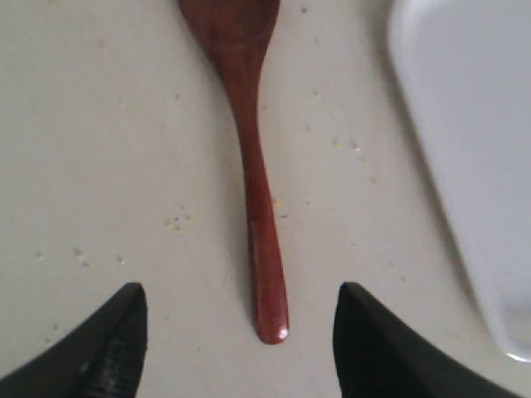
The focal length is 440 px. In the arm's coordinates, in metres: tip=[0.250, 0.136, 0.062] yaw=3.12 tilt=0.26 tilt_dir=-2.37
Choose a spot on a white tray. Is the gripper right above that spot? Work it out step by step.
White tray: pixel (464, 53)
Where the gripper would land: (210, 242)
Error right in the image ≈ 0.112 m
Error up in the image ≈ 0.083 m
Image right, in the arm's axes = (cos(yaw), sin(yaw)) = (cos(3.12), sin(3.12)) = (-1.000, 0.022)
Image up, in the arm's axes = (-sin(yaw), cos(yaw)) = (-0.022, -1.000)
Move = error right · image right + error up · image up = 0.112 · (-1.000, 0.022) + 0.083 · (-0.022, -1.000) = (-0.114, -0.081) m
Goal = tip + move = (0.250, 0.136) + (-0.114, -0.081) = (0.136, 0.055) m
Length of the move = √((-0.114)² + (-0.081)²) = 0.140 m
Lined up (within 0.02 m)? 0.140 ≥ 0.02, so no
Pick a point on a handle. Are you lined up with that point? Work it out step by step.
Handle: pixel (268, 280)
Where the gripper would land: (210, 242)
Error right in the image ≈ 0.023 m
Error up in the image ≈ -0.014 m
Image right, in the arm's axes = (cos(yaw), sin(yaw)) = (cos(3.12), sin(3.12)) = (-1.000, 0.022)
Image up, in the arm's axes = (-sin(yaw), cos(yaw)) = (-0.022, -1.000)
Move = error right · image right + error up · image up = 0.023 · (-1.000, 0.022) + (-0.014) · (-0.022, -1.000) = (-0.023, 0.015) m
Goal = tip + move = (0.250, 0.136) + (-0.023, 0.015) = (0.227, 0.151) m
Length of the move = √((-0.023)² + 0.015²) = 0.027 m
Lined up (within 0.02 m)? 0.027 ≥ 0.02, so no
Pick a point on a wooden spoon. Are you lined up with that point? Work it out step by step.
Wooden spoon: pixel (232, 29)
Where the gripper would land: (210, 242)
Error right in the image ≈ 0.006 m
Error up in the image ≈ 0.086 m
Image right, in the arm's axes = (cos(yaw), sin(yaw)) = (cos(3.12), sin(3.12)) = (-1.000, 0.022)
Image up, in the arm's axes = (-sin(yaw), cos(yaw)) = (-0.022, -1.000)
Move = error right · image right + error up · image up = 0.006 · (-1.000, 0.022) + 0.086 · (-0.022, -1.000) = (-0.008, -0.086) m
Goal = tip + move = (0.250, 0.136) + (-0.008, -0.086) = (0.242, 0.050) m
Length of the move = √((-0.008)² + (-0.086)²) = 0.086 m
Lined up (within 0.02 m)? 0.086 ≥ 0.02, so no
